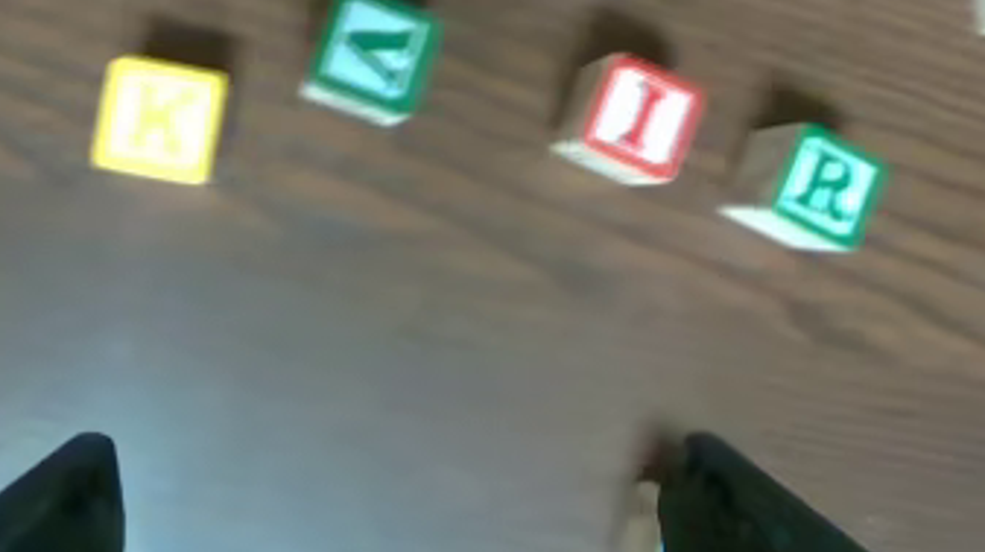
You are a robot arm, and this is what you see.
Which one, the red-faced cube near (635, 106) or the yellow cube near (162, 97), is not the leftmost of the two? Answer in JSON.

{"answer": "the red-faced cube"}

On a mirror-reversed display of this view, which side of the red-faced cube near (635, 106) would the yellow cube near (162, 97) show up on, right or left? Answer in JSON.

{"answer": "right"}

